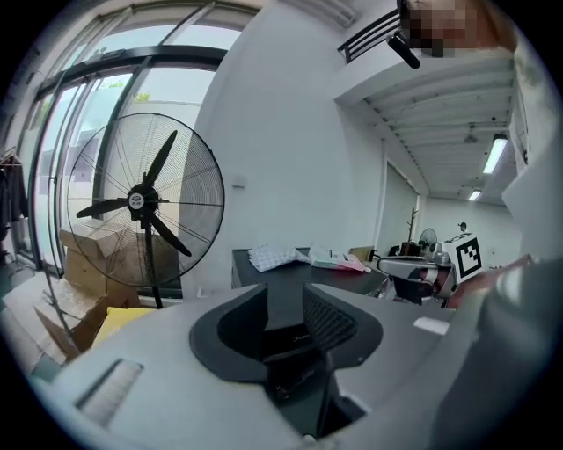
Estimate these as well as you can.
Q1. Give the 3D distance separating point (x=274, y=268) and point (x=258, y=124). [centimeters] Just the number.
A1. 96.3

Q2. How far away does the machine located at (x=401, y=265) sit from the point where this was shot in centimeters? Just the number.
A2. 17.2

Q3. Compare the depth of point (x=296, y=109) and point (x=227, y=127); which is closer to the camera?
A3. point (x=227, y=127)

Q4. Taking point (x=328, y=236) as the closer one, how much farther is point (x=397, y=250) in centimeters? Just the number.
A4. 141.8

Q5. Checking: how far is the machine located at (x=401, y=265) from point (x=227, y=127) in centimeters? Just the number.
A5. 108.5

Q6. What's the camera depth reading for point (x=274, y=268) in centimeters? Just the number.
A6. 49.0

Q7. Tell me the distance between point (x=257, y=200) and point (x=397, y=250). [centimeters] Just the number.
A7. 362.8

